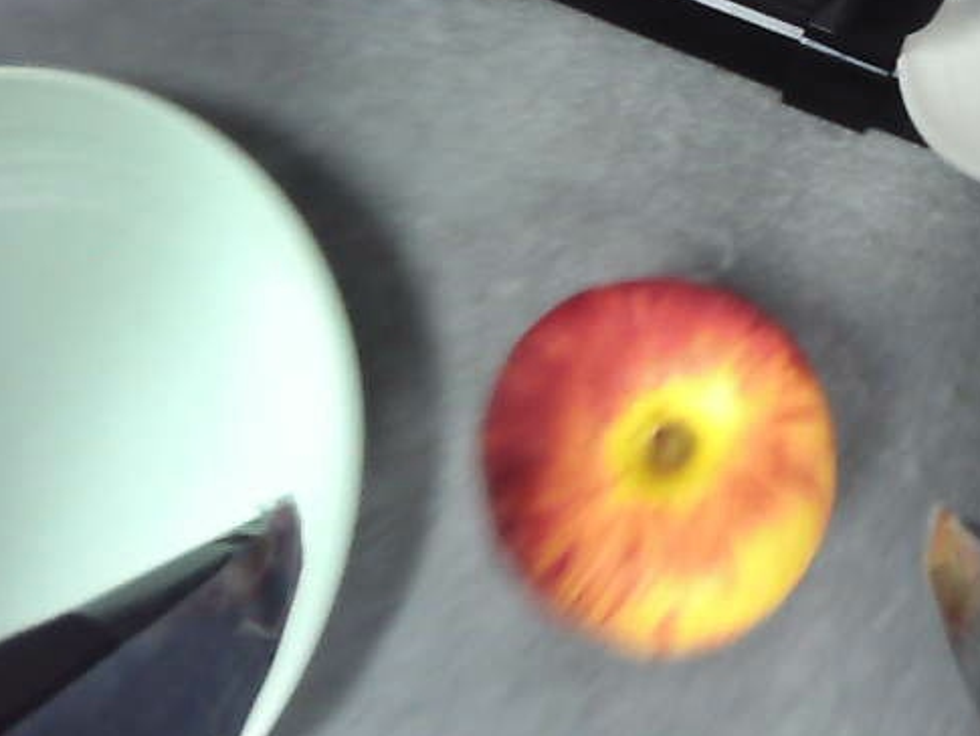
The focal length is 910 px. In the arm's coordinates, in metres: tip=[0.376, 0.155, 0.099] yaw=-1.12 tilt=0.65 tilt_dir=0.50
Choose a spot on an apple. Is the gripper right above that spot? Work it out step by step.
Apple: at (659, 468)
Going straight down, the gripper lands at: (623, 542)
Offset right in the image ≈ 0.007 m
Offset up in the image ≈ 0.014 m
Image right, in the arm's axes = (cos(yaw), sin(yaw)) = (cos(-1.12), sin(-1.12)) = (0.436, -0.900)
Image up, in the arm's axes = (-sin(yaw), cos(yaw)) = (0.900, 0.436)
Move = offset right × image right + offset up × image up = 0.007 × (0.436, -0.900) + 0.014 × (0.900, 0.436) = (0.016, 0.000) m
Target = tip + move = (0.376, 0.155) + (0.016, 0.000) = (0.392, 0.155) m
Distance to move = √(0.016² + 0.000²) = 0.016 m
Lined up (within 0.02 m)? 0.016 < 0.02, so yes
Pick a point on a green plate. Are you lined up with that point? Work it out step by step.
Green plate: at (122, 397)
Going straight down, the gripper lands at: (623, 542)
Offset right in the image ≈ -0.130 m
Offset up in the image ≈ 0.041 m
Image right, in the arm's axes = (cos(yaw), sin(yaw)) = (cos(-1.12), sin(-1.12)) = (0.436, -0.900)
Image up, in the arm's axes = (-sin(yaw), cos(yaw)) = (0.900, 0.436)
Move = offset right × image right + offset up × image up = -0.130 × (0.436, -0.900) + 0.041 × (0.900, 0.436) = (-0.020, 0.135) m
Target = tip + move = (0.376, 0.155) + (-0.020, 0.135) = (0.356, 0.290) m
Distance to move = √((-0.020)² + 0.135²) = 0.136 m
Lined up (within 0.02 m)? 0.136 ≥ 0.02, so no
